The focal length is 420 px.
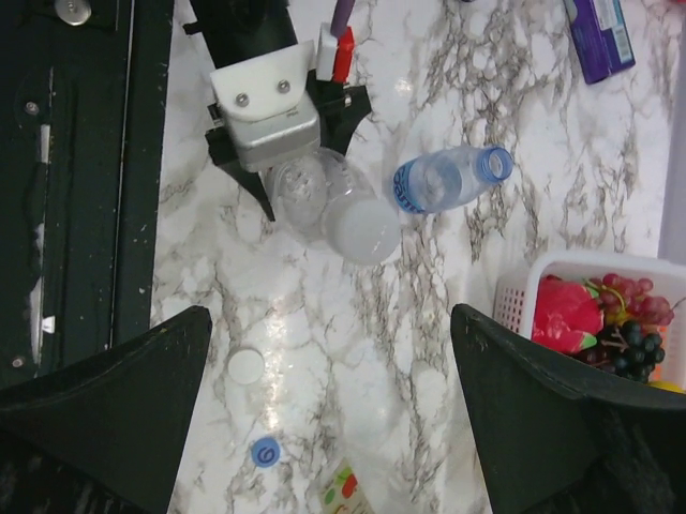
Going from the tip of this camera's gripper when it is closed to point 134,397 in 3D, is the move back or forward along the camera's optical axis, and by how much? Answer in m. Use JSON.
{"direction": "back", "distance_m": 0.053}

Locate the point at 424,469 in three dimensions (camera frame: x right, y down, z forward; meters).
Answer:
(0.102, 0.271, 0.539)

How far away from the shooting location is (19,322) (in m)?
0.396

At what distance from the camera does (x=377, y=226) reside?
189 mm

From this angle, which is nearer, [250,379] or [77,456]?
[77,456]

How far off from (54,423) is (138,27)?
1.513 ft

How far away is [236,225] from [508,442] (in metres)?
0.396

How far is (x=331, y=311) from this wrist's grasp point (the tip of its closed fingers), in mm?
343

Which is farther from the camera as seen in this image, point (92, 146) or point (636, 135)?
point (636, 135)

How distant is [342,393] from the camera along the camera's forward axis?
50.0 cm

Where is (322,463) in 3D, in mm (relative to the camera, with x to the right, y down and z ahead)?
(-28, 242, 497)

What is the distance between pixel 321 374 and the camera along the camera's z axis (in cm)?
49.0

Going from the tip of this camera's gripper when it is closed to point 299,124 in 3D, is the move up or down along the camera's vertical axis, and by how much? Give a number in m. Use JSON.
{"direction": "up", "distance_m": 0.081}

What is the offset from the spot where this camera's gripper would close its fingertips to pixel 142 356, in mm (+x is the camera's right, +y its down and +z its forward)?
(-43, 4, -49)

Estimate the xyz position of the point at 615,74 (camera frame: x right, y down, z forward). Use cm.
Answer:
(38.5, -26.4, 59.3)

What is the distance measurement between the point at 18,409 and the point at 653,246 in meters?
0.771

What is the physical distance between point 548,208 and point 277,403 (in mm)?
435

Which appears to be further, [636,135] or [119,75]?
[636,135]

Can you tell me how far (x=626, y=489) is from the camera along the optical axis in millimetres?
60

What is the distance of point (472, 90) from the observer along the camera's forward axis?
0.527m

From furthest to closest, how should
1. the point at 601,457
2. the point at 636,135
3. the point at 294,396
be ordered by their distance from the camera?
the point at 636,135
the point at 294,396
the point at 601,457

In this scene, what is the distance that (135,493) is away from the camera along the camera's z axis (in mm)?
96

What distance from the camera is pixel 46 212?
399 millimetres

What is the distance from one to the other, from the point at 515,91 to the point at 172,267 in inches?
18.67

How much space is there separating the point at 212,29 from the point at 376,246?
172 mm

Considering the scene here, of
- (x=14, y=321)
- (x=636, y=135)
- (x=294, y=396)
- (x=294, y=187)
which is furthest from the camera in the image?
(x=636, y=135)

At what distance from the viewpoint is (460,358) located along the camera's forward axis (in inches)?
5.41
